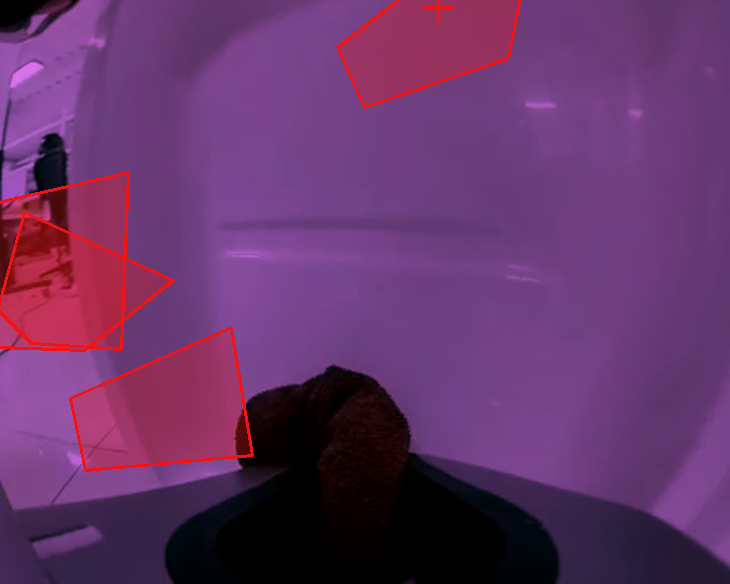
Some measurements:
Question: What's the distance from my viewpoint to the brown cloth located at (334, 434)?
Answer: 8.0 centimetres

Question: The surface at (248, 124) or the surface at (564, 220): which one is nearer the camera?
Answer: The surface at (564, 220)

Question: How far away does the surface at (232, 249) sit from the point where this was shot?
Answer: 11.4 centimetres

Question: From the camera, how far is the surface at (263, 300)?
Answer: 11.5 centimetres

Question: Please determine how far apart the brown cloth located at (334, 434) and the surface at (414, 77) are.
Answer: 12.4 centimetres

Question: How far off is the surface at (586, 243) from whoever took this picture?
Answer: 7.7 centimetres

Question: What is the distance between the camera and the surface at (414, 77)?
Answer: 8.1 centimetres

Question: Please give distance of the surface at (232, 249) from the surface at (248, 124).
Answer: 5.4 centimetres

